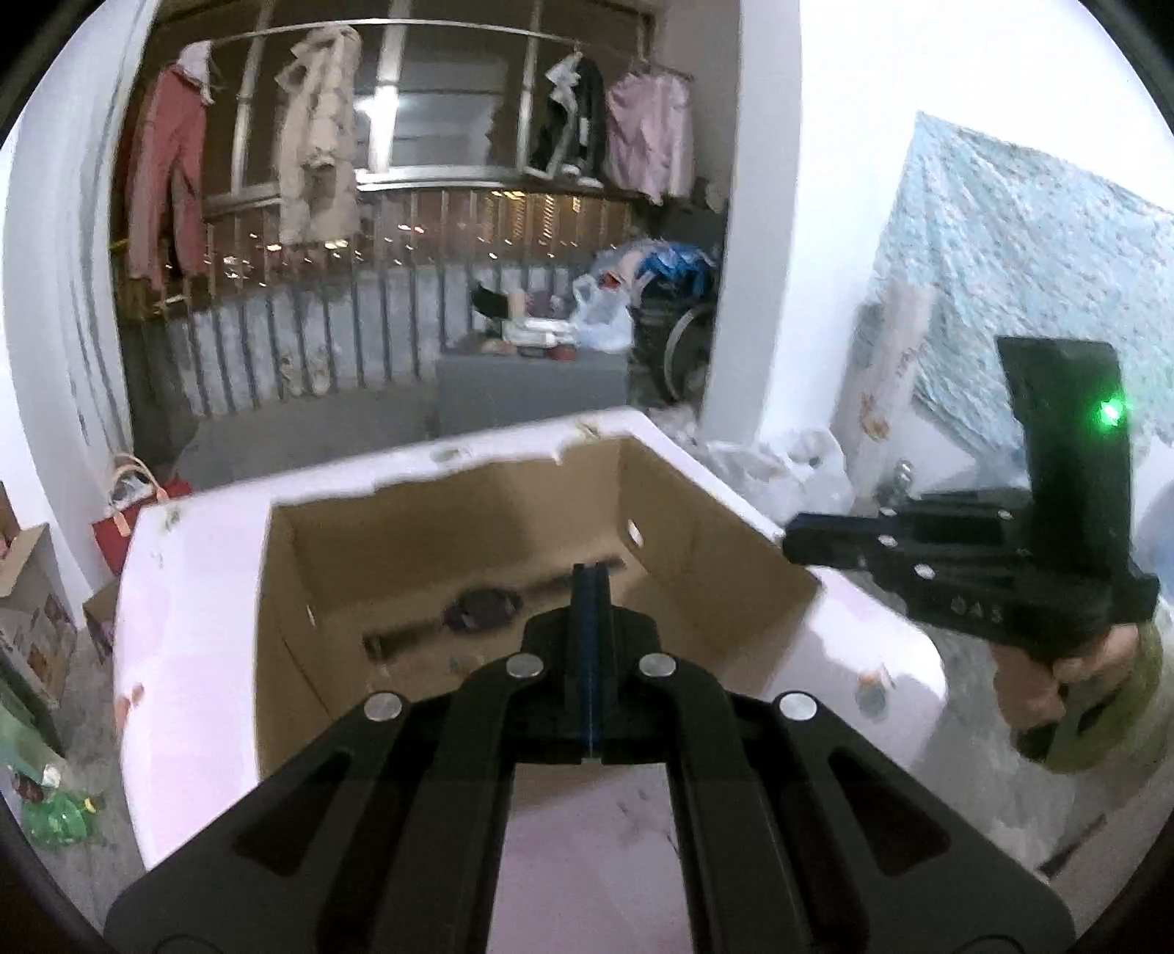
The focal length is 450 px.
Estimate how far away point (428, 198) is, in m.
1.78
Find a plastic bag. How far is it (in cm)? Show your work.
Location: (601, 319)
Edges: (572, 314), (630, 314)
Size in pixels = 630 - 572 = 58 px
True size: about 17.7 cm
Distance = focal length * true size / size in pixels = 450 * 17.7 / 58 = 137.3 cm
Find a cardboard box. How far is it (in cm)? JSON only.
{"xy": [352, 568], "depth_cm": 31.2}
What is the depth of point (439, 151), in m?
1.83
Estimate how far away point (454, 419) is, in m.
1.29
